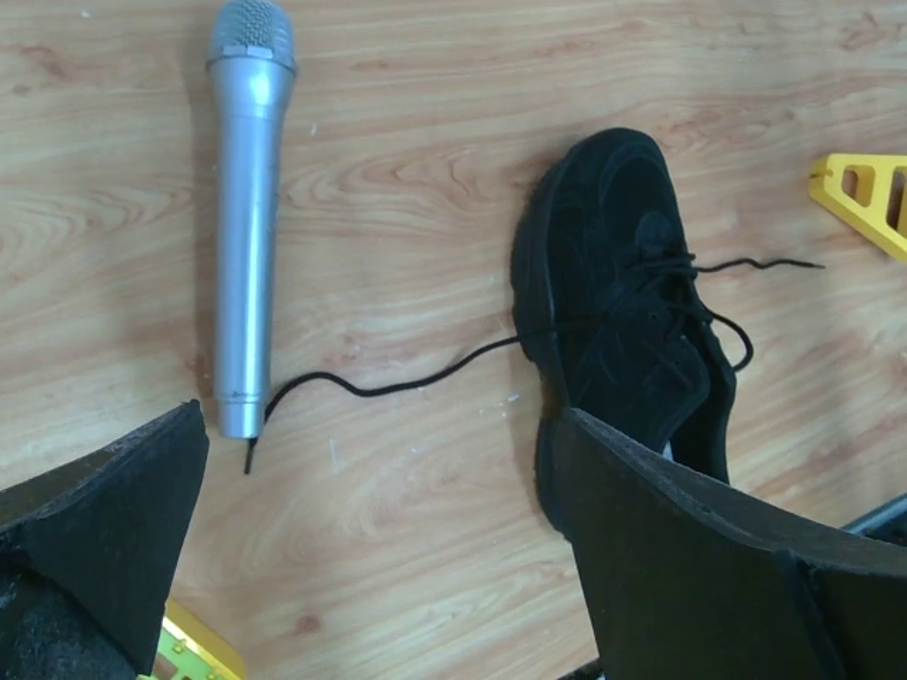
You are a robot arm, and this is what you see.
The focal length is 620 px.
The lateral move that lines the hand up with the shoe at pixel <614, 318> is 13.9 cm to the right.
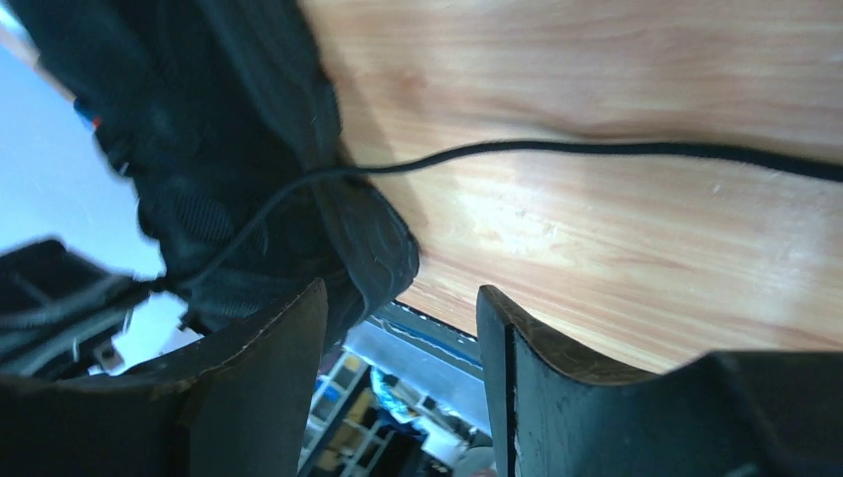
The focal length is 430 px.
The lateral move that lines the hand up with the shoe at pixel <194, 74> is 7.0 cm to the left.
